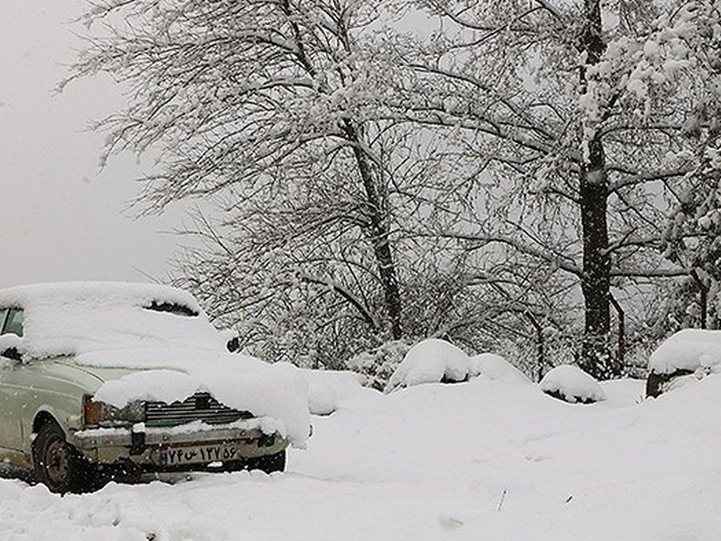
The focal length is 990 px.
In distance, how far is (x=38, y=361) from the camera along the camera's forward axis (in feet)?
29.0

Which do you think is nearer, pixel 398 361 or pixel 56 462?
pixel 56 462

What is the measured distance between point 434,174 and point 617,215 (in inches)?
145

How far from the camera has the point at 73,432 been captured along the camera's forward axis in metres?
7.71

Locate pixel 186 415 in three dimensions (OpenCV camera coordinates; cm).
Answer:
(-142, 118, 807)

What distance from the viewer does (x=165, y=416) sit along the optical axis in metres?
7.97

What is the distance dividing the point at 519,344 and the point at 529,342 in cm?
34

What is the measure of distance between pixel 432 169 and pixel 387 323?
3.80 metres

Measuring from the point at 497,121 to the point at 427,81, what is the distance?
147cm

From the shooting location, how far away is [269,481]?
7905 millimetres

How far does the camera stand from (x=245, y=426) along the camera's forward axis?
27.1ft

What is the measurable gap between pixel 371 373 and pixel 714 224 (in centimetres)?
674

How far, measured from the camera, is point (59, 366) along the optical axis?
855 centimetres

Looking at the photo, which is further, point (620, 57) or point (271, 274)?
point (271, 274)

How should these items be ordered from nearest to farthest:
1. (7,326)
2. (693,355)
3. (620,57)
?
(7,326) < (693,355) < (620,57)

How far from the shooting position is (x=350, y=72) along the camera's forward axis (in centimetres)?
1737

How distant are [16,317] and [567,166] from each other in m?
10.9

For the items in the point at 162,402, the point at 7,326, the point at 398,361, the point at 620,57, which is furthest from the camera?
the point at 398,361

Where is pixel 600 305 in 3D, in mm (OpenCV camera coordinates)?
(4309, 632, 17946)

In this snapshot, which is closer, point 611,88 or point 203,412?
point 203,412

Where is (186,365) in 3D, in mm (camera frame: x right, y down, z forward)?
(-1511, 822, 8589)

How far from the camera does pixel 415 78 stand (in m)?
17.9

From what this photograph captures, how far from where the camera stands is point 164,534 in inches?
229
